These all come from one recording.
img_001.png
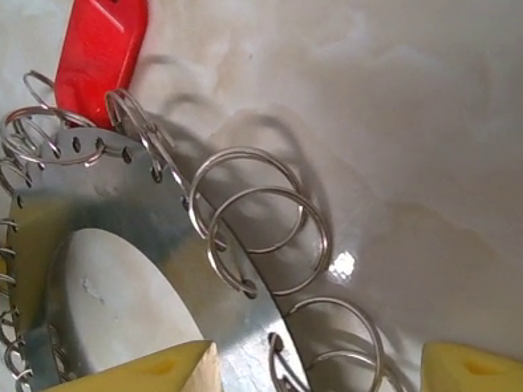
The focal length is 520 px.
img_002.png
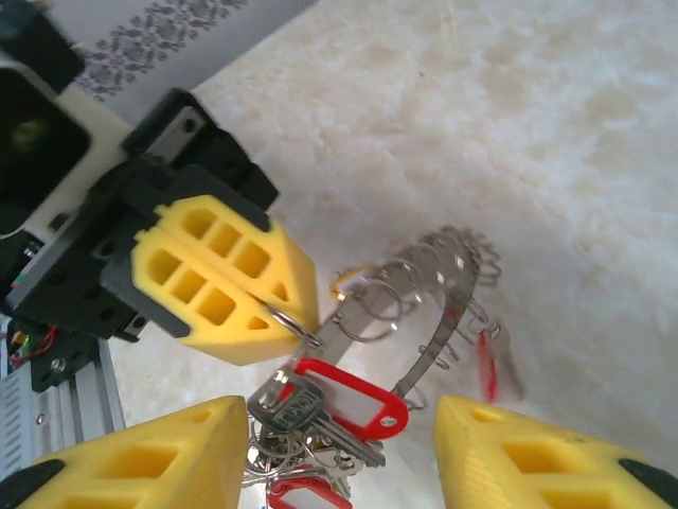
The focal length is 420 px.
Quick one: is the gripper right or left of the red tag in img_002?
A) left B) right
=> A)
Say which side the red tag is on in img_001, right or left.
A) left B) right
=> A)
